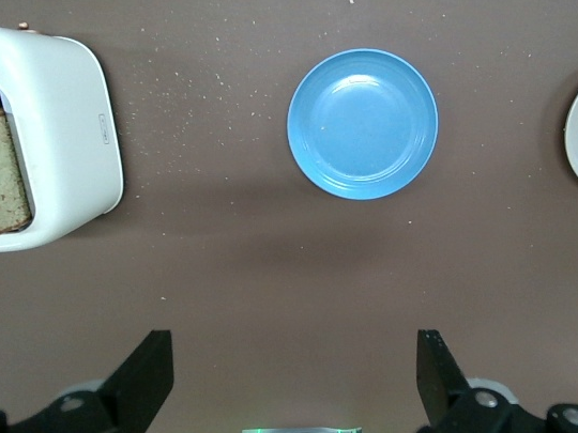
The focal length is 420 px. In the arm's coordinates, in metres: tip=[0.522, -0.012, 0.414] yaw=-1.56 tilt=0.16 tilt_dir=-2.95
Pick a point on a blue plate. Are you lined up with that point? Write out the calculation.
Blue plate: at (363, 113)
Going straight down, the gripper lands at: (306, 153)
Offset right in the picture ≈ 0.079 m
Offset up in the picture ≈ 0.051 m
Picture right, in the arm's axes = (cos(yaw), sin(yaw)) = (cos(-1.56), sin(-1.56)) = (0.011, -1.000)
Picture up, in the arm's axes = (-sin(yaw), cos(yaw)) = (1.000, 0.011)
Move = offset right × picture right + offset up × picture up = 0.079 × (0.011, -1.000) + 0.051 × (1.000, 0.011) = (0.052, -0.078) m
New position = tip + move = (0.522, -0.012) + (0.052, -0.078) = (0.574, -0.090) m
Distance to move = √(0.052² + (-0.078)²) = 0.094 m
Lined up (within 0.02 m)? 0.094 ≥ 0.02, so no
